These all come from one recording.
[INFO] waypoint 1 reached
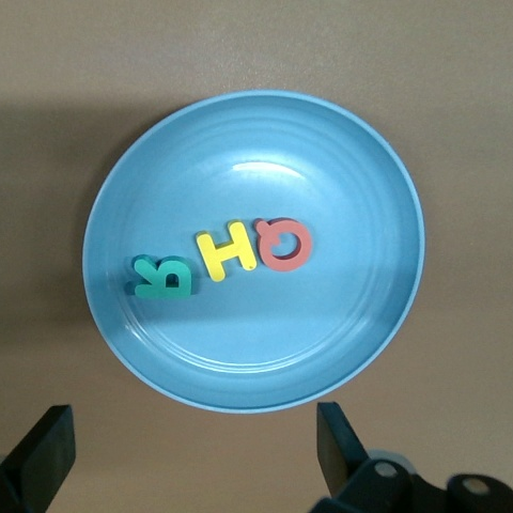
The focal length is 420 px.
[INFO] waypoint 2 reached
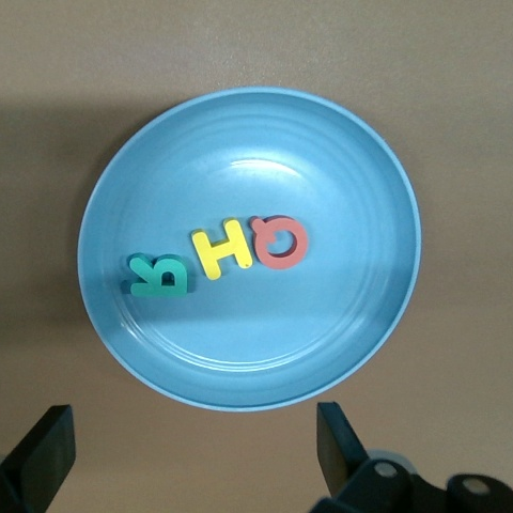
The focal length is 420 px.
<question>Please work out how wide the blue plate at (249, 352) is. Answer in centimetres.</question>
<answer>About 19.5 cm.</answer>
